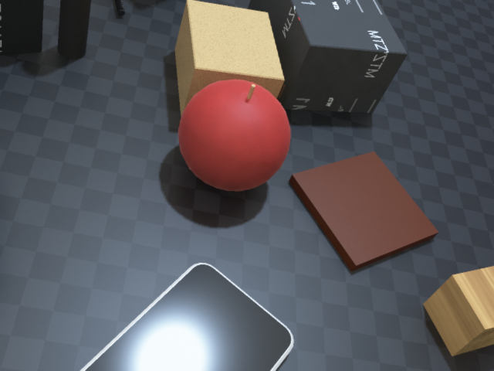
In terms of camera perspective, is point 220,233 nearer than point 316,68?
Yes

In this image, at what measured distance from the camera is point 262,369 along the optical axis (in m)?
0.332

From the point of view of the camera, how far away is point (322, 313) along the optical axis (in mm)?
375

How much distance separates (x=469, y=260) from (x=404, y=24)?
0.282 meters

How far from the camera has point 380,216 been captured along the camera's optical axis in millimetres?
430

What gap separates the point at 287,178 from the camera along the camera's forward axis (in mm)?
438

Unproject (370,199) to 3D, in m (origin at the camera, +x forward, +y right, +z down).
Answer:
(0.437, 0.087, 0.010)

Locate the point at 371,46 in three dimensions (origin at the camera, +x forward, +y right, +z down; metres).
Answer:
(0.457, 0.093, -0.103)

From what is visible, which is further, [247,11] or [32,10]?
[247,11]

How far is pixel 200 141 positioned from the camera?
0.372 meters

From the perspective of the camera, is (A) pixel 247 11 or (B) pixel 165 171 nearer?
(B) pixel 165 171

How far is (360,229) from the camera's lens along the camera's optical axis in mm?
416

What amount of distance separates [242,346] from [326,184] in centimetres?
14.5

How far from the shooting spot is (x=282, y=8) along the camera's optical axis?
0.483 meters

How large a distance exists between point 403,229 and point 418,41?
0.839 ft

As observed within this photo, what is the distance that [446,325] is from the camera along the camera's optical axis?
1.257 feet

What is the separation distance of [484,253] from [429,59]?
0.729 ft

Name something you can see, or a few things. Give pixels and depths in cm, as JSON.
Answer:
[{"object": "tile", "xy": [363, 209], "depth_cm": 43.0}]
